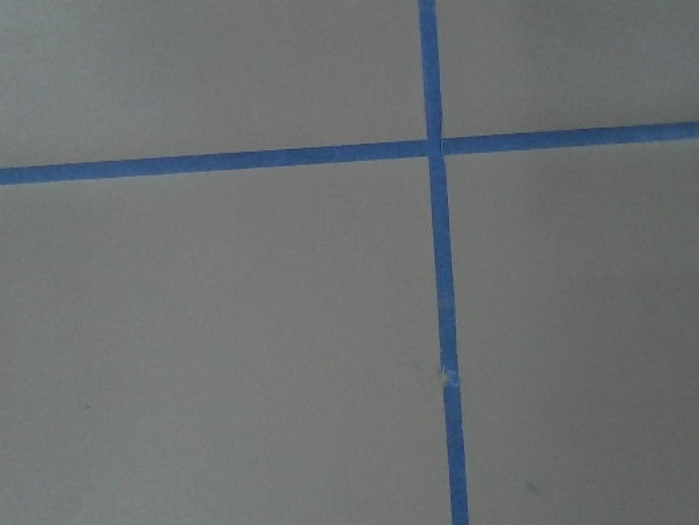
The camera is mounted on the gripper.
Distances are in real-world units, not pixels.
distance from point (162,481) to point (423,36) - 12 inches.
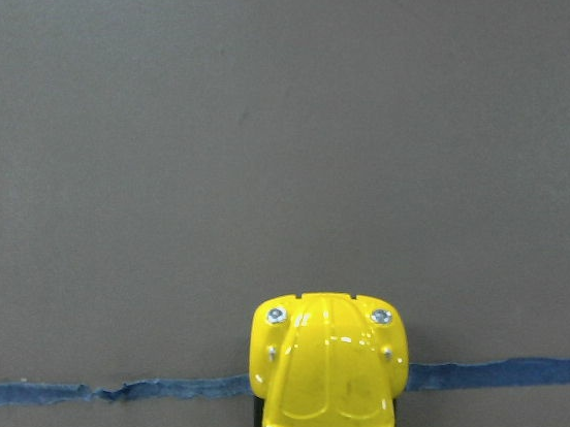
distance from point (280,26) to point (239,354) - 6 inches.
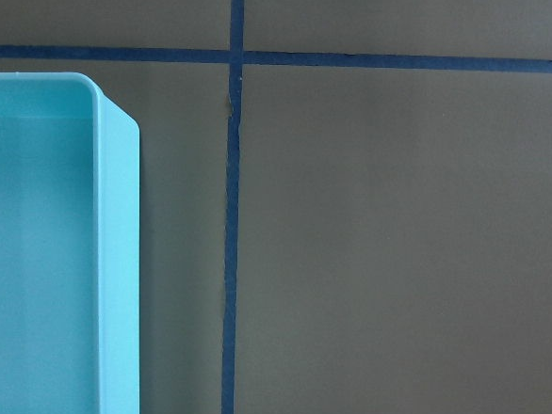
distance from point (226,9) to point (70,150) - 7 inches.
